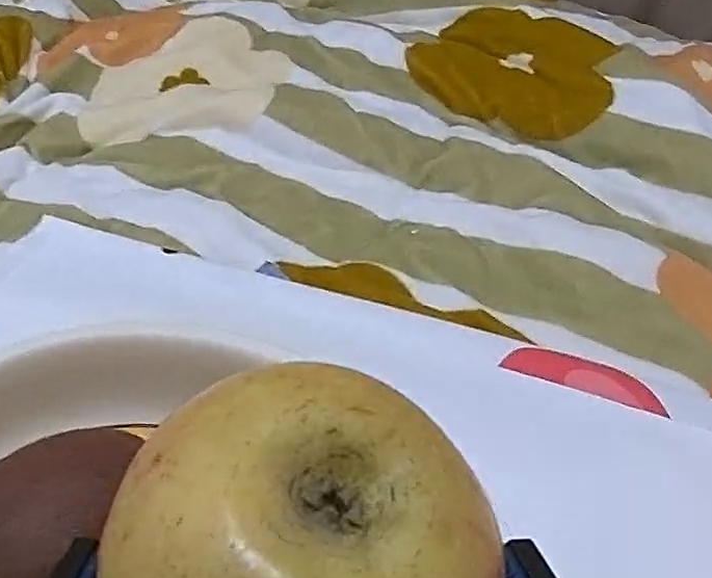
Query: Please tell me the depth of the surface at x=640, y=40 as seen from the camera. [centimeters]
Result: approx. 91.2 centimeters
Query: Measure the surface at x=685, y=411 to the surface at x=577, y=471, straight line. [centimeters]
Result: approx. 6.4 centimeters
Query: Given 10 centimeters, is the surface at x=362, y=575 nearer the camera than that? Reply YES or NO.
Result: YES
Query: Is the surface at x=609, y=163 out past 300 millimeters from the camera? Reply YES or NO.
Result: YES
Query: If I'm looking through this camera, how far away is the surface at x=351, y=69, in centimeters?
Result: approx. 73.3 centimeters
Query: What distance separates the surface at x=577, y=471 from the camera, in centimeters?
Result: approx. 18.3 centimeters
